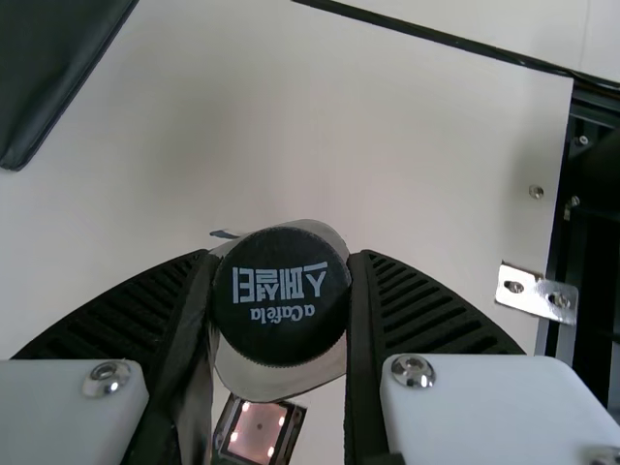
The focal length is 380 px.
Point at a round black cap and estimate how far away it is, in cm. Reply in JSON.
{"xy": [281, 285], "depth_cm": 10.6}
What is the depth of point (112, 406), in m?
0.061
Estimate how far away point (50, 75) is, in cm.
33.4
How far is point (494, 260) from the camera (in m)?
0.331
